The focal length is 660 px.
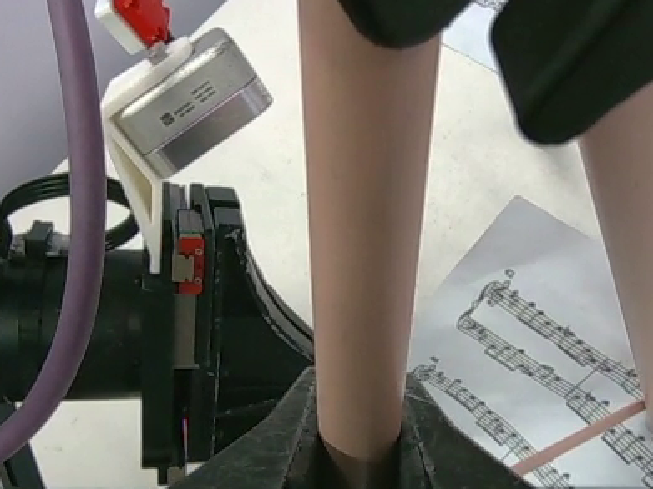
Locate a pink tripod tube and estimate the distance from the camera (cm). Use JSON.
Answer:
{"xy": [363, 241], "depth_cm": 7.6}

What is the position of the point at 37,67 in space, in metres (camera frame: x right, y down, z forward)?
(-0.236, -0.144, 0.568)

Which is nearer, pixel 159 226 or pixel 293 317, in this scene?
pixel 159 226

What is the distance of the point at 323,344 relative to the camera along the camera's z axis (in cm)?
9.3

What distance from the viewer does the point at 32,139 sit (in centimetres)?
59.7

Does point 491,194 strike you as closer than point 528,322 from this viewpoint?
No

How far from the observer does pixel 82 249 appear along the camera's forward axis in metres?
0.163

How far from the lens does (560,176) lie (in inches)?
13.29

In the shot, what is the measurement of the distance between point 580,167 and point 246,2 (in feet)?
1.079

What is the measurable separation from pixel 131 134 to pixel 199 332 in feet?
0.227

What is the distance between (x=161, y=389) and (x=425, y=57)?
19.0cm

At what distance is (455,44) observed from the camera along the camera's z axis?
0.417m

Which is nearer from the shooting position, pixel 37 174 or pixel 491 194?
pixel 491 194

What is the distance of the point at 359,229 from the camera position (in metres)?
0.075

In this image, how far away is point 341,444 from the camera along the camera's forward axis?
4.13 inches

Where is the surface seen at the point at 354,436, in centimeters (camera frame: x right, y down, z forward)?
(0.5, 3.1, 10.3)

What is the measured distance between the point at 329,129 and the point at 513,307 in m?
0.270

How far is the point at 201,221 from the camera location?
0.739ft
